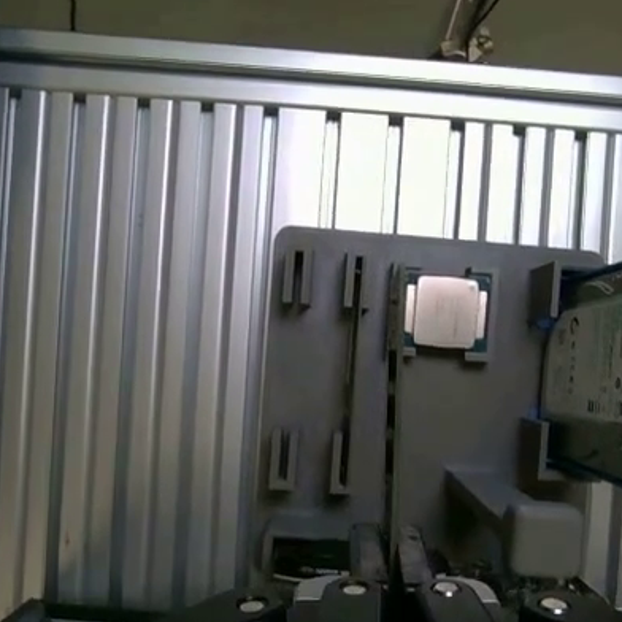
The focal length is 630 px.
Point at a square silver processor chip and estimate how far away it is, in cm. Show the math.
Pixel: (445, 307)
Opposite edges: (446, 276), (446, 348)
Apparent span = 348 - 276 = 72 px
Actual span ≈ 4.3 cm
Depth = focal length * actual span / apparent span = 630 * 4.3 / 72 = 37.6 cm
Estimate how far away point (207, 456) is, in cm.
39.1
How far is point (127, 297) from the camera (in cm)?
39.3
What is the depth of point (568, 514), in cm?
25.3
